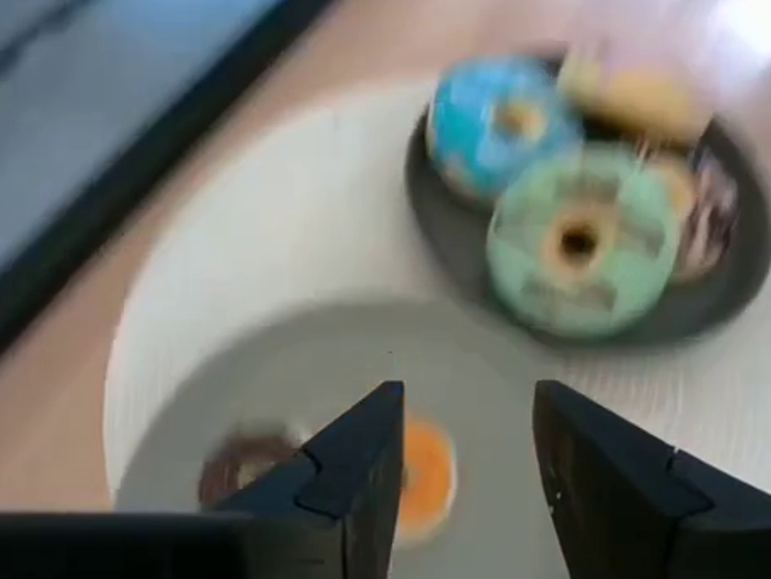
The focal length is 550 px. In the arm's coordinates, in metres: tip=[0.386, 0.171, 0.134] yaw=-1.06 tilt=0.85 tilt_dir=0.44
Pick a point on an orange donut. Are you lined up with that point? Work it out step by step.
Orange donut: at (423, 476)
Going straight down, the gripper lands at: (428, 509)
Gap right in the picture ≈ -0.002 m
Gap up in the picture ≈ 0.013 m
Picture right, in the arm's axes = (cos(yaw), sin(yaw)) = (cos(-1.06), sin(-1.06)) = (0.489, -0.872)
Picture up, in the arm's axes = (-sin(yaw), cos(yaw)) = (0.872, 0.489)
Move = gap right · picture right + gap up · picture up = -0.002 · (0.489, -0.872) + 0.013 · (0.872, 0.489) = (0.010, 0.008) m
Goal = tip + move = (0.386, 0.171) + (0.010, 0.008) = (0.396, 0.179) m
Length of the move = √(0.010² + 0.008²) = 0.013 m
Lined up (within 0.02 m)? 0.013 < 0.02, so yes
